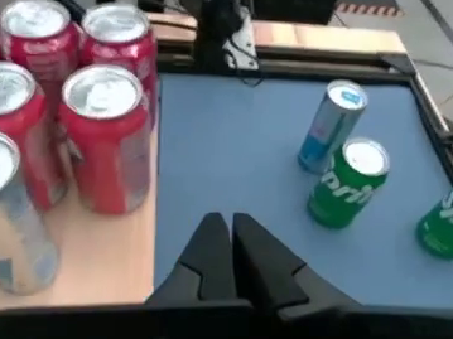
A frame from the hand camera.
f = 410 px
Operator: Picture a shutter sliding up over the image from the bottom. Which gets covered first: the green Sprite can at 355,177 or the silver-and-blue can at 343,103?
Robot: the green Sprite can
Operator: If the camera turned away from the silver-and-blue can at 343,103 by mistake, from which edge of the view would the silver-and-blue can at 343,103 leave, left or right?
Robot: right
